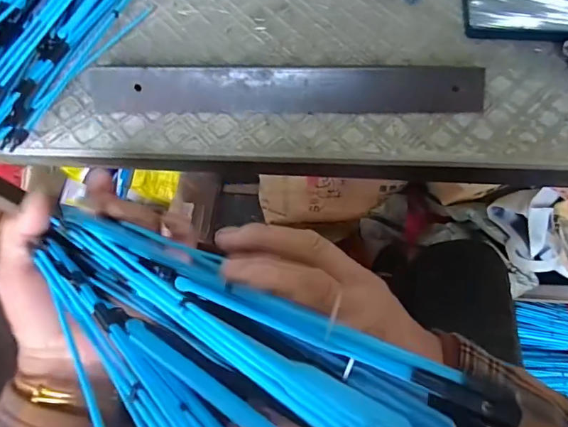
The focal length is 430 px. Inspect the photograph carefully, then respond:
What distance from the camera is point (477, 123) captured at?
0.337 meters

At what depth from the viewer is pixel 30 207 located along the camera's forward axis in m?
0.282

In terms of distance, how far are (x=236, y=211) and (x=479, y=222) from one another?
62.2 cm

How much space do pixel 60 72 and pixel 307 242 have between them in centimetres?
29.0

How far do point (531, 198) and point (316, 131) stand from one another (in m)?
0.661

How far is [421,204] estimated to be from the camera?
979 millimetres

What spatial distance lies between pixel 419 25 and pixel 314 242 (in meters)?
0.267

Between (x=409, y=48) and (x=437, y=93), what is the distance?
0.196ft

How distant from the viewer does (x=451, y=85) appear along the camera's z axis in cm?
33.1

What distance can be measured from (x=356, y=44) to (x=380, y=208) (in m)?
0.660

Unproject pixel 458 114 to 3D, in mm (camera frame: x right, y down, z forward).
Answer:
(146, -83, 340)

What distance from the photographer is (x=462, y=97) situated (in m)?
0.334

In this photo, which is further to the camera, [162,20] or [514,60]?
[162,20]

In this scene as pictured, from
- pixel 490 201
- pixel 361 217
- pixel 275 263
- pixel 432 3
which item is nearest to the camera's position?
pixel 275 263

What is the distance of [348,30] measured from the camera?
1.252ft

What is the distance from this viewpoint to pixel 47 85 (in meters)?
0.380

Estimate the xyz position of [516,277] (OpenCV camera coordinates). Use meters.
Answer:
(0.482, 0.132, 0.840)

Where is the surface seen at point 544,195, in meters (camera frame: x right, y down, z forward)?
(0.524, -0.035, 0.802)

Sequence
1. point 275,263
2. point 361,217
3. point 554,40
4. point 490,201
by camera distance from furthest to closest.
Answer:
1. point 361,217
2. point 490,201
3. point 554,40
4. point 275,263

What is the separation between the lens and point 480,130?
1.095 feet

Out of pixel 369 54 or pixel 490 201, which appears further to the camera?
pixel 490 201

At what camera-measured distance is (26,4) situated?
367 mm

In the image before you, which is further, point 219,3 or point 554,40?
point 219,3
